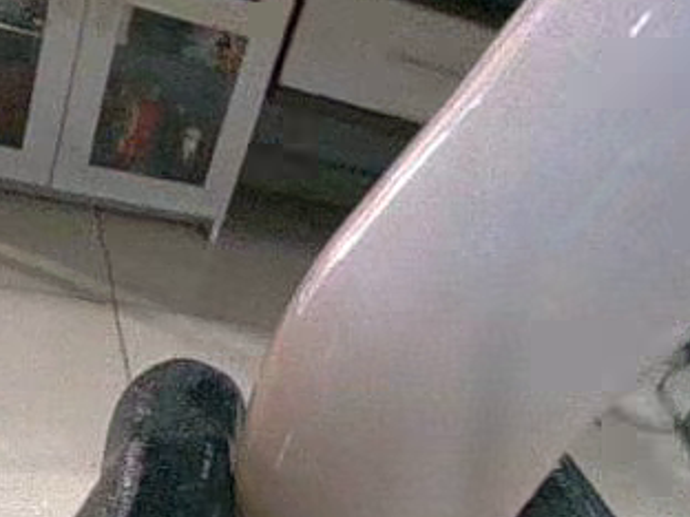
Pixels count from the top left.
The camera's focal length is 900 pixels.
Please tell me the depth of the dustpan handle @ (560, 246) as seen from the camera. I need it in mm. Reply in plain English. From where the picture was taken, the dustpan handle @ (560, 246) is about 59 millimetres away.
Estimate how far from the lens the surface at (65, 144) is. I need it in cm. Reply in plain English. The range from the camera to the surface at (65, 144) is 142.6 centimetres.
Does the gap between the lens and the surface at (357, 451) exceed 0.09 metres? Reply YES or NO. NO
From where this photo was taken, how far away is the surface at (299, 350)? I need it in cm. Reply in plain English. The distance from the camera to the surface at (299, 350) is 6.2 centimetres.
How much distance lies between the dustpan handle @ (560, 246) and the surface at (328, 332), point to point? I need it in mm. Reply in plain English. Between the dustpan handle @ (560, 246) and the surface at (328, 332), the distance is 16 millimetres.
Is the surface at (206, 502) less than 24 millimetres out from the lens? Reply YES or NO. NO
